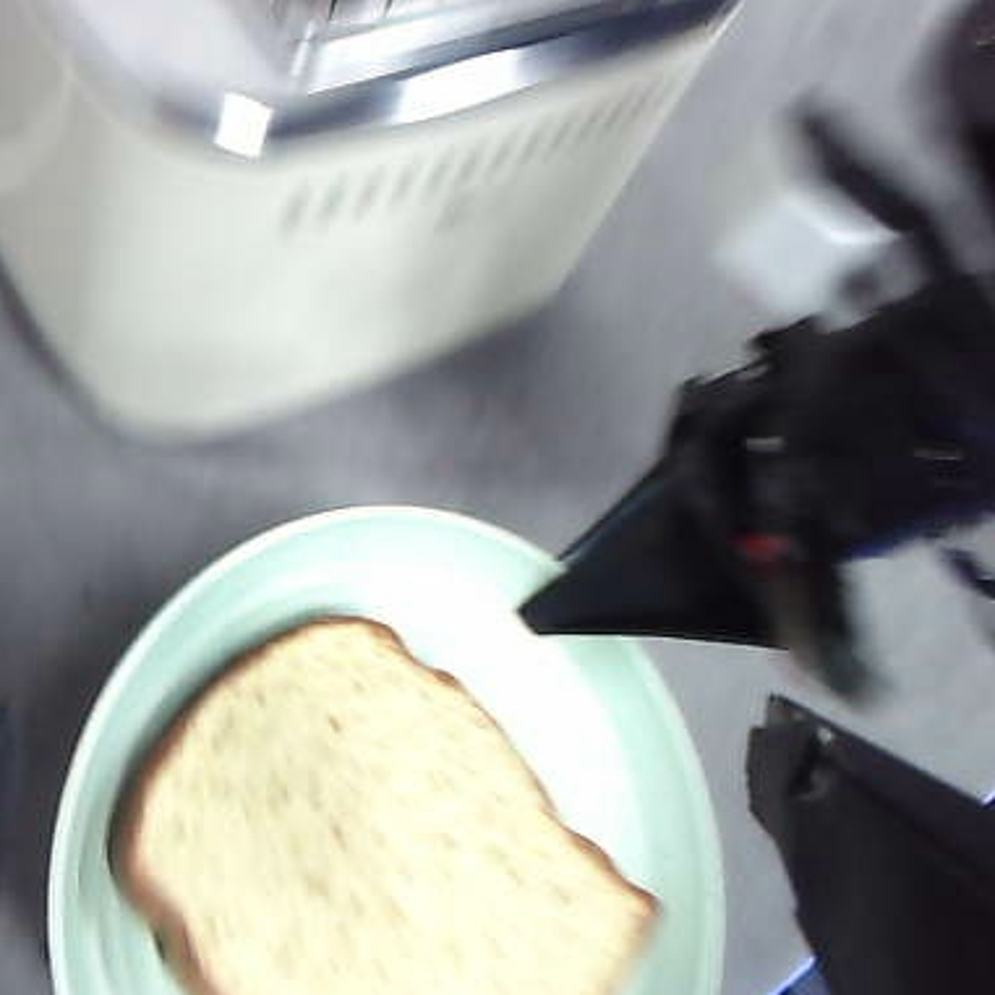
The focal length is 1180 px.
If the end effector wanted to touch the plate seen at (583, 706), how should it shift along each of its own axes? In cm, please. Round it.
6 centimeters right; 13 centimeters down; 23 centimeters forward.
